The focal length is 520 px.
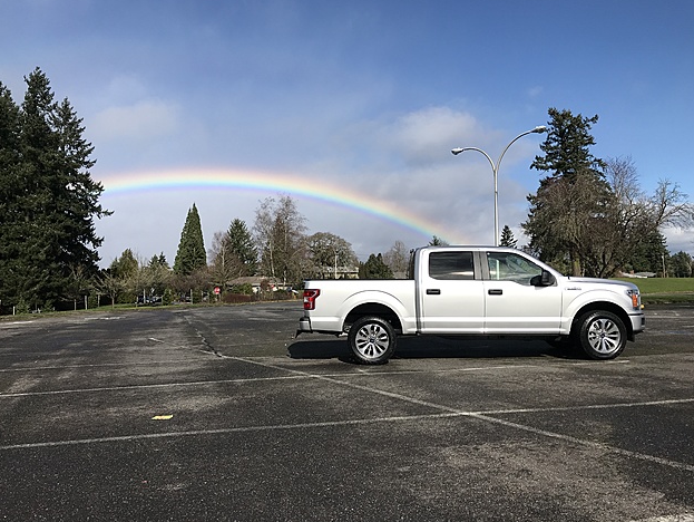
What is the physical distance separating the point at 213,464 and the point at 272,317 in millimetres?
19744

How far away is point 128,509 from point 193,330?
48.7 ft

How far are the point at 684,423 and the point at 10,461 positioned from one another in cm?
632

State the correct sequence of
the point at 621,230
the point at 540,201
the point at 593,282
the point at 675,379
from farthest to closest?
the point at 540,201 > the point at 621,230 > the point at 593,282 > the point at 675,379

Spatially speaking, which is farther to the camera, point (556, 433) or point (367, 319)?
point (367, 319)

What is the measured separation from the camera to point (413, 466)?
4.18m

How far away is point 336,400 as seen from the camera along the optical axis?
648 cm

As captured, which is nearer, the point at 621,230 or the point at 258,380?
the point at 258,380

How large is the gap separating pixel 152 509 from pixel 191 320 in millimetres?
21092

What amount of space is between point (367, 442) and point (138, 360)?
7256 millimetres

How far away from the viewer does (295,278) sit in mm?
63203

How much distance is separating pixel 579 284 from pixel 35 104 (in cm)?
5626

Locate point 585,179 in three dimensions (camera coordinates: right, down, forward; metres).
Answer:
(18.17, -6.23, 40.02)

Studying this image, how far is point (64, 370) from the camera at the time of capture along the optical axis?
31.3ft

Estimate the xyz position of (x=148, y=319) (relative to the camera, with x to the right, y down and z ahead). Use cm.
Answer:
(-973, 287, 2569)

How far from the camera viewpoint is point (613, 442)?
185 inches

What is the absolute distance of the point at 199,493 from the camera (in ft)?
12.2

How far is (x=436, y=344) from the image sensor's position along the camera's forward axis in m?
12.0

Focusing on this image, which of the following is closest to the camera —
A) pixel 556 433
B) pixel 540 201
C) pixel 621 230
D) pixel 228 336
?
pixel 556 433

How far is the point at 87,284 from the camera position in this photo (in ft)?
160

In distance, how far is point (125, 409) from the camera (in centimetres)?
633

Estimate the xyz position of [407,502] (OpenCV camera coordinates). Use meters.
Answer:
(0.40, 1.62, 3.52)

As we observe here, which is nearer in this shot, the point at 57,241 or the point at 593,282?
the point at 593,282
